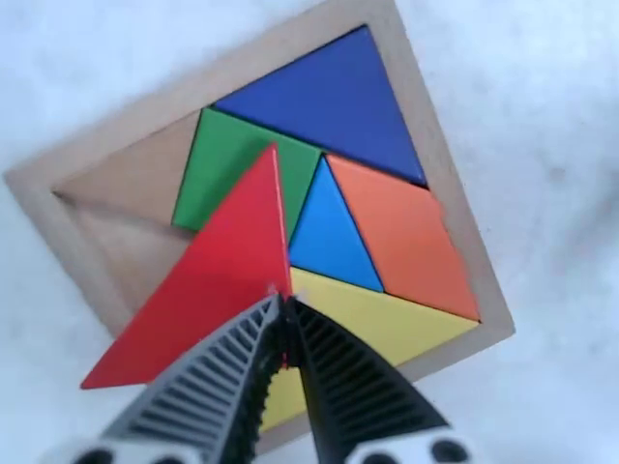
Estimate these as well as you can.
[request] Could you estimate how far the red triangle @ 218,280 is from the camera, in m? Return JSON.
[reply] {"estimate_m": 0.132}
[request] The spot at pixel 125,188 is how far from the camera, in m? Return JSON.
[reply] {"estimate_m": 0.134}
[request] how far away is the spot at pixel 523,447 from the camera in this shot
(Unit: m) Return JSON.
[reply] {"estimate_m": 0.169}
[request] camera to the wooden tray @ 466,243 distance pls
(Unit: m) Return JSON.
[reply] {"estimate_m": 0.142}
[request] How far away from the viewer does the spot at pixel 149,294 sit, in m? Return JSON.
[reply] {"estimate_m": 0.143}
